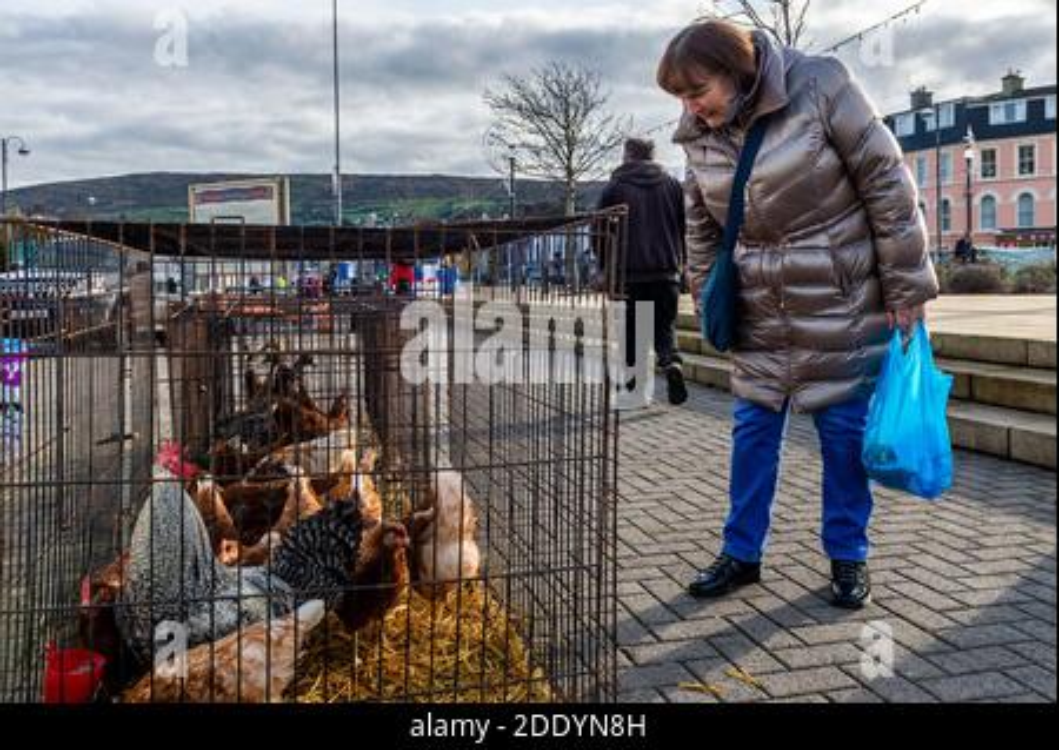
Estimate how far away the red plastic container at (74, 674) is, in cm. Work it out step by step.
Edges: (43, 672), (104, 672)
Real size ~ 17.7 cm
Size in pixels = 104 - 43 = 61 px
Focal length ~ 1000 px
Depth = focal length * real size / size in pixels = 1000 * 17.7 / 61 = 290.2 cm
